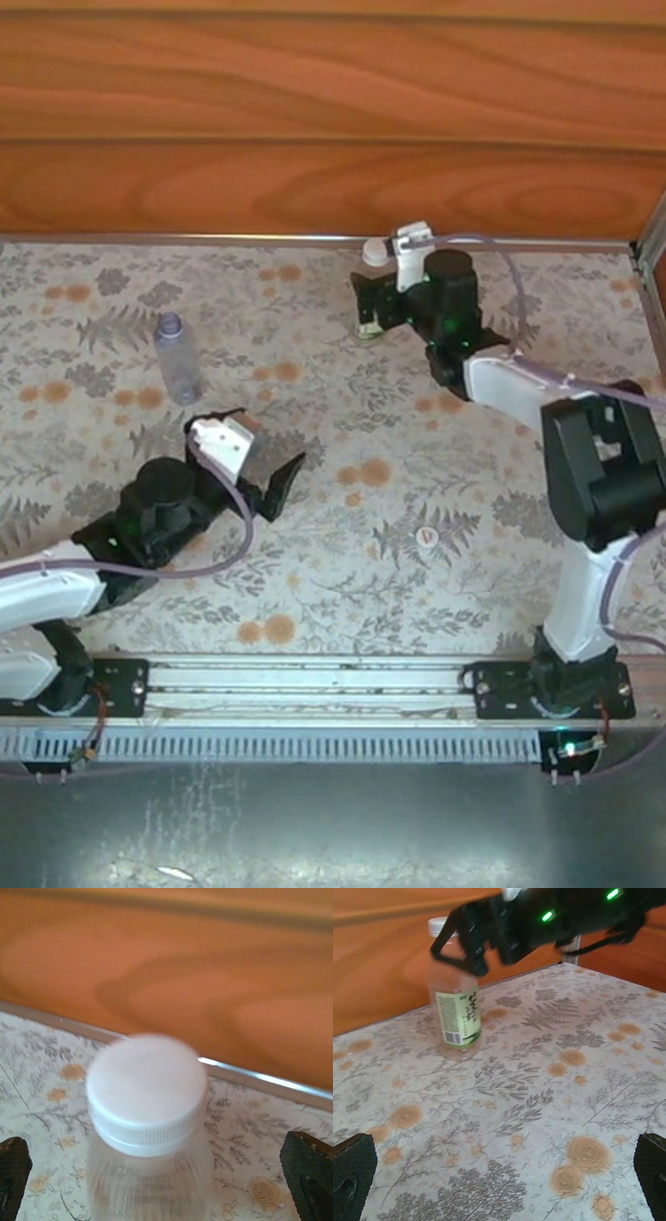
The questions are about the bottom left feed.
Which one is deeper in the image, the opaque white cap at pixel (x=146, y=1089) or the point at (x=242, y=922)?
a) the opaque white cap at pixel (x=146, y=1089)
b) the point at (x=242, y=922)
Answer: b
What's the z-distance of the point at (x=178, y=914) from the camera?
a) 14.5 centimetres
b) 28.7 centimetres
Answer: b
Estimate the distance between the camera and the point at (x=3, y=1132).
a) 28.2 centimetres
b) 57.1 centimetres
Answer: a
For this image, determine the depth of the point at (x=164, y=1096).
a) 4.7 centimetres
b) 7.7 centimetres
c) 20.6 centimetres
d) 12.6 centimetres
Answer: b
Ranking the point at (x=42, y=926) and the point at (x=119, y=1131) by distance from the camera, which comes out farther?
a) the point at (x=119, y=1131)
b) the point at (x=42, y=926)
Answer: b
i need the depth for the point at (x=249, y=1092)
a) 33.8 centimetres
b) 4.2 centimetres
c) 8.4 centimetres
d) 16.9 centimetres
Answer: a
Now find how far the point at (x=249, y=1092) is from the opaque white cap at pixel (x=146, y=1089).
a) 90.2 centimetres
b) 28.4 centimetres
c) 160.8 centimetres
d) 50.6 centimetres
Answer: b
